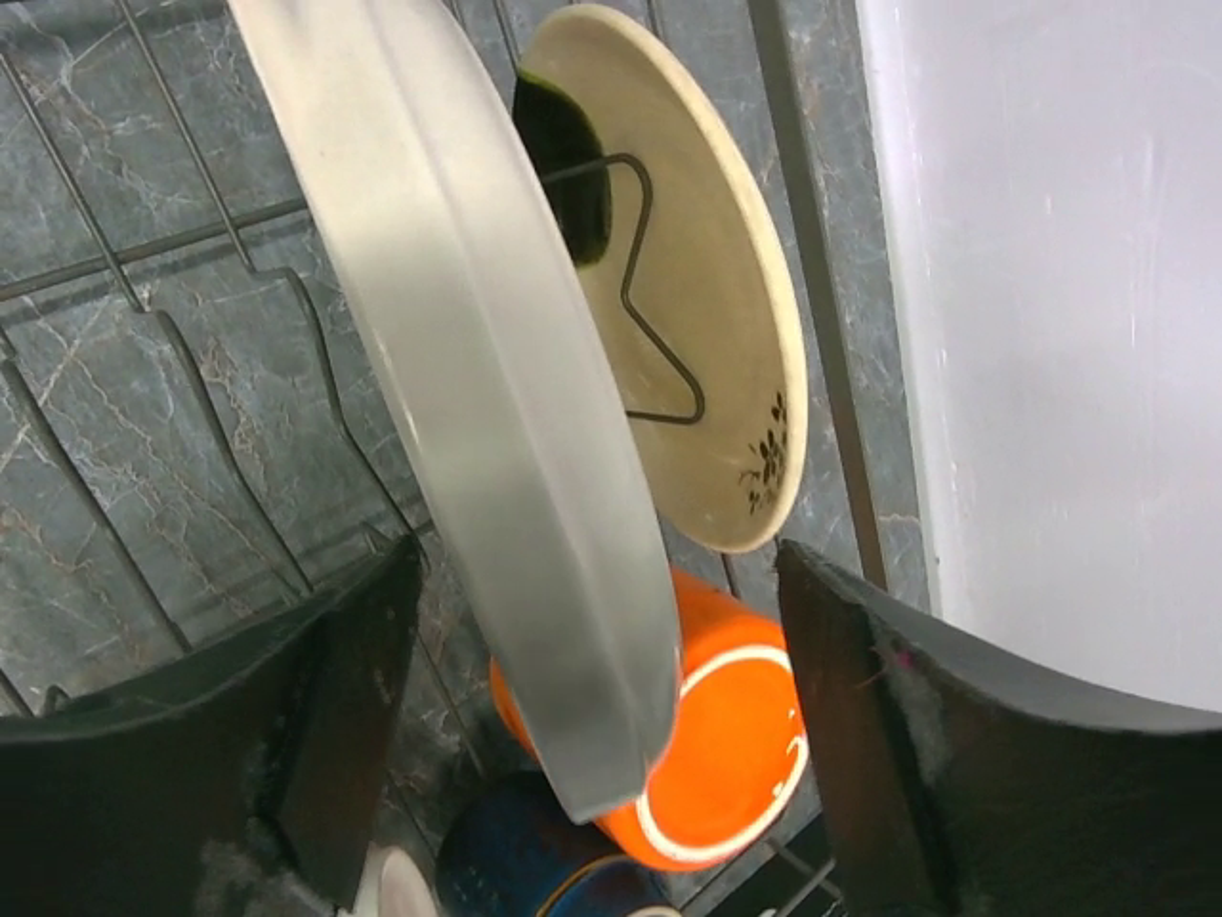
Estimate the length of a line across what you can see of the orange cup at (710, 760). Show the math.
Real span ≈ 8.0 cm
Endpoints: (678, 871), (755, 614)
Span in pixels = √((755 - 678)² + (871 - 614)²) = 268 px
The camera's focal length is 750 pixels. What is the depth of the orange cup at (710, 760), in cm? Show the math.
Distance = focal length · real span / span in pixels = 750 · 8.0 / 268 = 22.4 cm
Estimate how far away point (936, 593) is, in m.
0.475
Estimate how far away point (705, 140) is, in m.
0.145
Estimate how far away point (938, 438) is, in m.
0.446
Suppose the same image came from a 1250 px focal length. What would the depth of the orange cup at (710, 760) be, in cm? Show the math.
Distance = focal length · real span / span in pixels = 1250 · 8.0 / 268 = 37.3 cm
